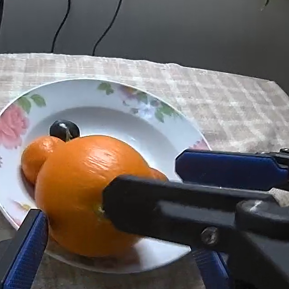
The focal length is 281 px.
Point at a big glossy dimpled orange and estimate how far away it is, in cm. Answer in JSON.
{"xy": [78, 190], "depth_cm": 11.5}
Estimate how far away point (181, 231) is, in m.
0.07
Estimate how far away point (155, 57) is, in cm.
54.1
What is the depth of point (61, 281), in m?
0.15
